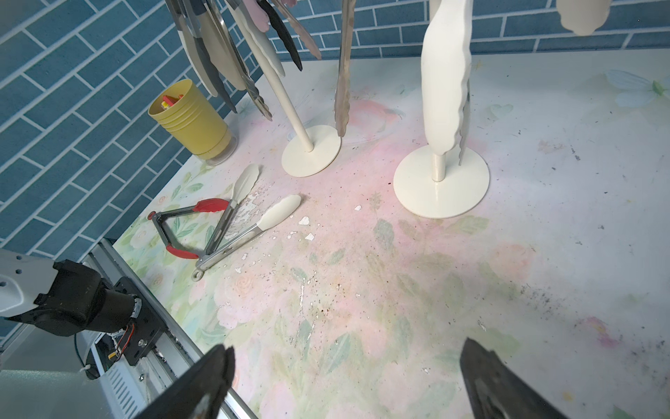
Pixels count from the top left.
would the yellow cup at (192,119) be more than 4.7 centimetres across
Yes

